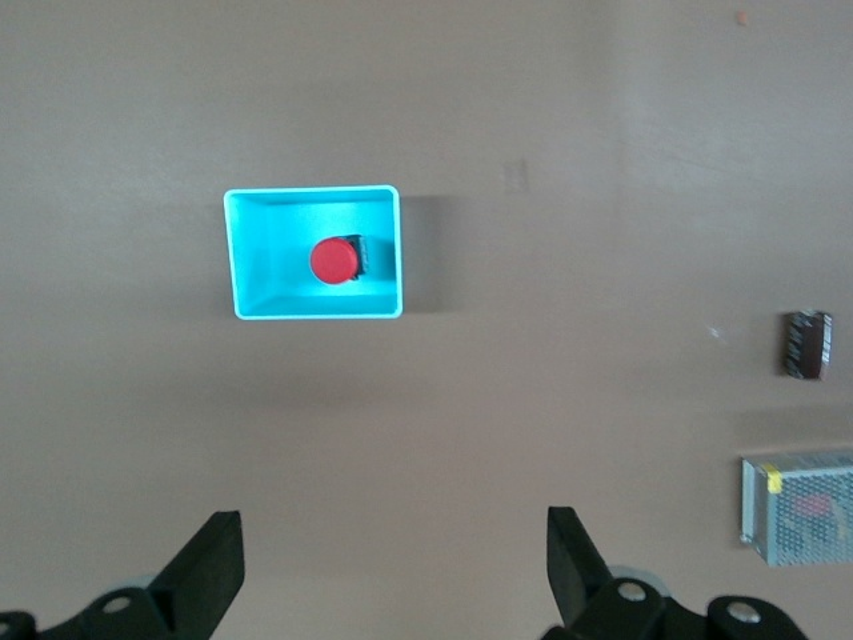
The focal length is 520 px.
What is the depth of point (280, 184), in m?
0.487
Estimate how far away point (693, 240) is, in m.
0.477
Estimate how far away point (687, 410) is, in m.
0.510
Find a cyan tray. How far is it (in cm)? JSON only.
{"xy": [315, 192], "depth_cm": 42.2}
